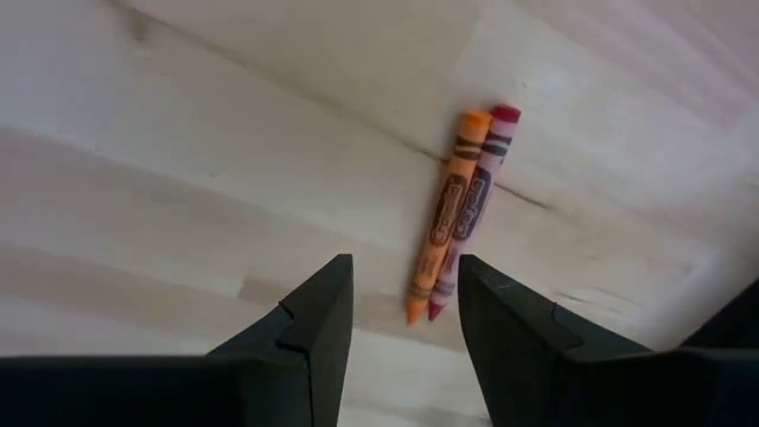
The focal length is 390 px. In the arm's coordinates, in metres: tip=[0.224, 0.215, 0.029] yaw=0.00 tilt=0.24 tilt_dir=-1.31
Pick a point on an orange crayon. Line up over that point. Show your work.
Orange crayon: pixel (442, 225)
Spot straight below the gripper: (400, 205)
Error right in the image ≈ 0.014 m
Error up in the image ≈ -0.006 m
Image right, in the arm's axes = (cos(yaw), sin(yaw)) = (cos(0.00), sin(0.00)) = (1.000, 0.000)
Image up, in the arm's axes = (-sin(yaw), cos(yaw)) = (0.000, 1.000)
Move = error right × image right + error up × image up = 0.014 × (1.000, 0.000) + (-0.006) × (0.000, 1.000) = (0.014, -0.006) m
Target = tip + move = (0.224, 0.215) + (0.014, -0.006) = (0.238, 0.209) m
Distance to move = √(0.014² + (-0.006)²) = 0.015 m
Lined up before the move (within 0.02 m)? 0.015 < 0.02, so yes
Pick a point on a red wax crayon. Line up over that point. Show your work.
Red wax crayon: pixel (479, 195)
Spot straight below the gripper: (400, 205)
Error right in the image ≈ 0.026 m
Error up in the image ≈ 0.007 m
Image right, in the arm's axes = (cos(yaw), sin(yaw)) = (cos(0.00), sin(0.00)) = (1.000, 0.000)
Image up, in the arm's axes = (-sin(yaw), cos(yaw)) = (0.000, 1.000)
Move = error right × image right + error up × image up = 0.026 × (1.000, 0.000) + 0.007 × (0.000, 1.000) = (0.026, 0.007) m
Target = tip + move = (0.224, 0.215) + (0.026, 0.007) = (0.250, 0.222) m
Distance to move = √(0.026² + 0.007²) = 0.027 m
Lined up before the move (within 0.02 m)? 0.027 ≥ 0.02, so no
